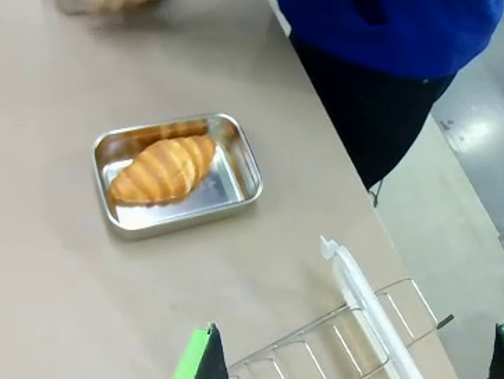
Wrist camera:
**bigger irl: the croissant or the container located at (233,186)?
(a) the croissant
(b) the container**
(b) the container

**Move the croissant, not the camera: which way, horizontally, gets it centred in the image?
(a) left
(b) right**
(b) right

